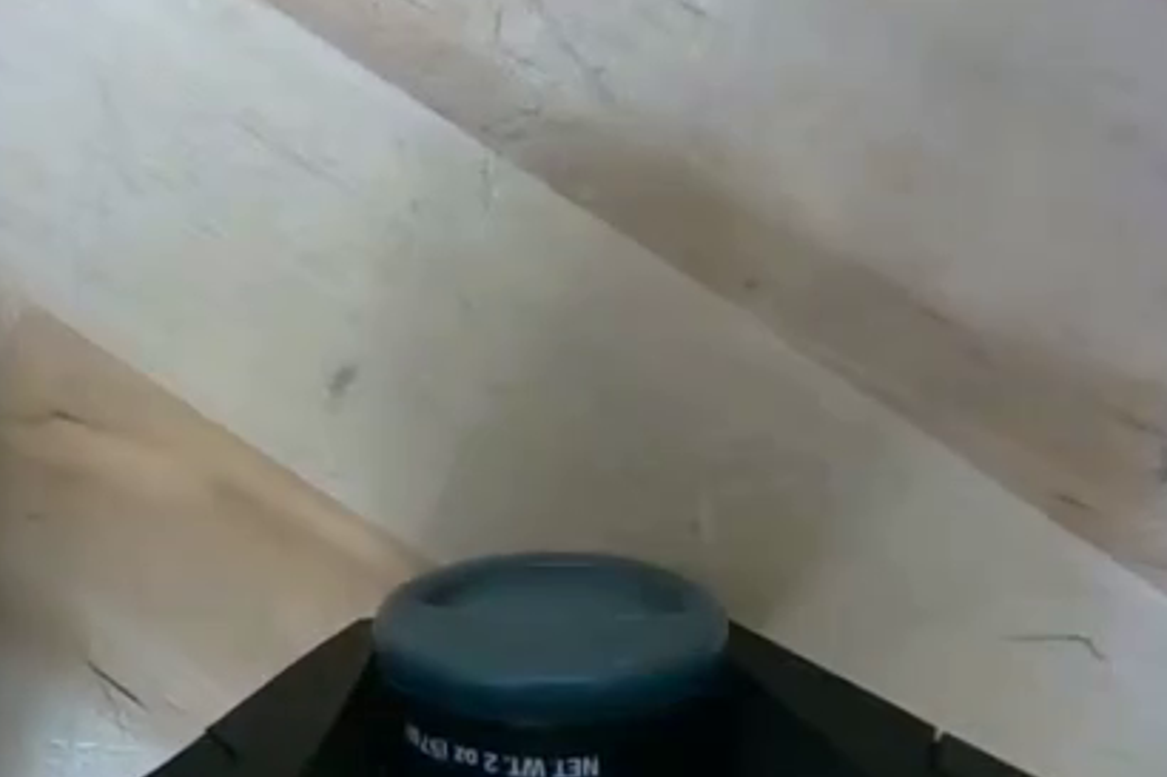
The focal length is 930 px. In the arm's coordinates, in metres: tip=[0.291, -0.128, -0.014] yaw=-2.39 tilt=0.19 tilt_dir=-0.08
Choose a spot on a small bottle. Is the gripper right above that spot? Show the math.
Small bottle: at (547, 653)
Where the gripper would land: (548, 650)
Gap right in the picture ≈ 0.001 m
Gap up in the picture ≈ 0.010 m
Picture right, in the arm's axes = (cos(yaw), sin(yaw)) = (cos(-2.39), sin(-2.39)) = (-0.731, -0.683)
Picture up, in the arm's axes = (-sin(yaw), cos(yaw)) = (0.683, -0.731)
Move = gap right × picture right + gap up × picture up = 0.001 × (-0.731, -0.683) + 0.010 × (0.683, -0.731) = (0.006, -0.008) m
Target = tip + move = (0.291, -0.128) + (0.006, -0.008) = (0.297, -0.136) m
Length of the move = √(0.006² + (-0.008)²) = 0.010 m
Lined up (within 0.02 m)? 0.010 < 0.02, so yes
